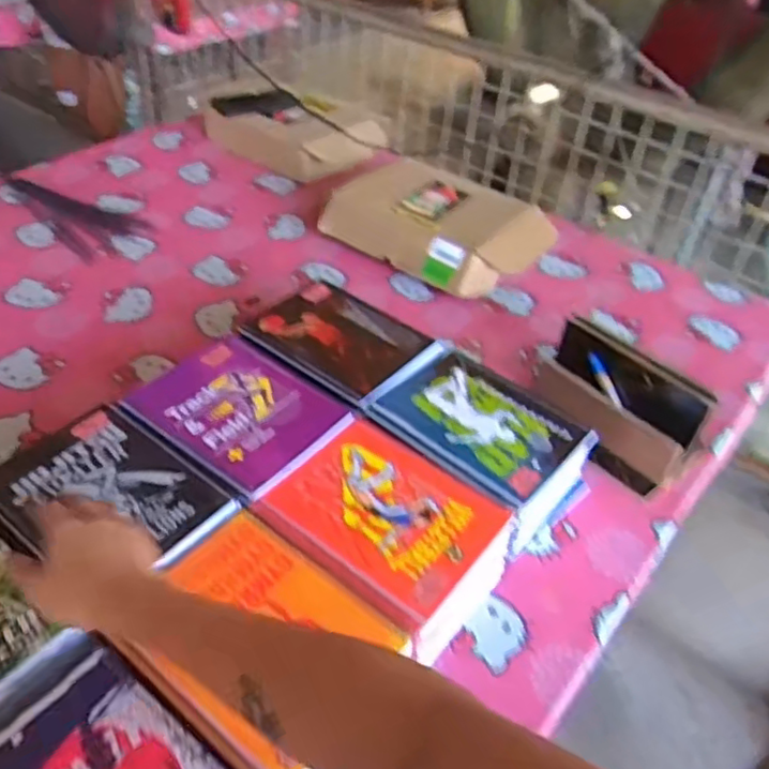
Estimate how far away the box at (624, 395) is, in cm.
83.4
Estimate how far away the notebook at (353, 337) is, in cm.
83.0
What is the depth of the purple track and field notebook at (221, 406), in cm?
74.2
